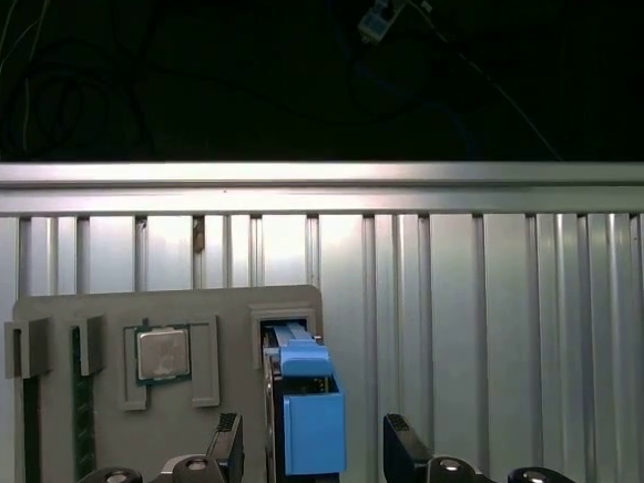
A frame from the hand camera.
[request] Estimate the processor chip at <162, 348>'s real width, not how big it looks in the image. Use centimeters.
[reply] about 3.3 cm
